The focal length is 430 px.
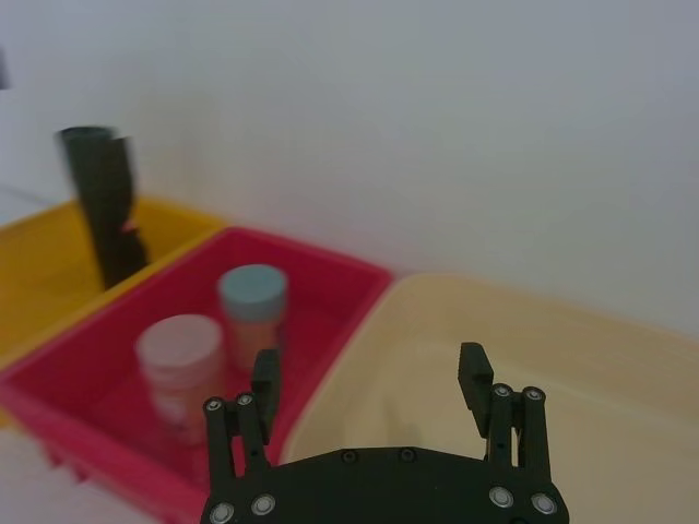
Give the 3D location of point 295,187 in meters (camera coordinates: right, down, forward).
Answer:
(-0.055, -0.073, 0.419)

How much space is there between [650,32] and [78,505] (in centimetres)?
46.0

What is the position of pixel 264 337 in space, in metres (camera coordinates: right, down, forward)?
(-0.069, 0.060, 0.342)

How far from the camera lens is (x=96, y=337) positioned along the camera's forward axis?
1.063 feet

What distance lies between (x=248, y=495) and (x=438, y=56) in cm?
30.6

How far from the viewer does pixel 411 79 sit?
32.6 centimetres

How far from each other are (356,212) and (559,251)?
179 millimetres

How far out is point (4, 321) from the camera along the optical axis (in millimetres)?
403

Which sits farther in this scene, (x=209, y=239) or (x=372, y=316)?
(x=209, y=239)

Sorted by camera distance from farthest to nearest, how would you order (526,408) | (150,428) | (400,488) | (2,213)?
(2,213), (150,428), (526,408), (400,488)

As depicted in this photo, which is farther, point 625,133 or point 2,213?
point 2,213

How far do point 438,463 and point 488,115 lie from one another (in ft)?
0.900

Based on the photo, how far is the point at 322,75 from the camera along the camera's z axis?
1.158 ft

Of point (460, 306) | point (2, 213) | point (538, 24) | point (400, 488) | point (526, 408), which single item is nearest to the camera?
point (400, 488)

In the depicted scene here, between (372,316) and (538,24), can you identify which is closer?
(538,24)

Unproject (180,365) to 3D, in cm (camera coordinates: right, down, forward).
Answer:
(-10.6, 6.4, 26.4)

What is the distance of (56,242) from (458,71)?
0.442 metres

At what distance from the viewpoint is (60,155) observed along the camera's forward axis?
506 millimetres

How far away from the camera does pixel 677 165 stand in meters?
0.283

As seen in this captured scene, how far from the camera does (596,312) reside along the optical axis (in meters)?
0.336

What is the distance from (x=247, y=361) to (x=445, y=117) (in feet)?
0.821

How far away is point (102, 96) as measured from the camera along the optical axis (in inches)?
17.60

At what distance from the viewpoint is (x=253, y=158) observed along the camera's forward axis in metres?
0.421
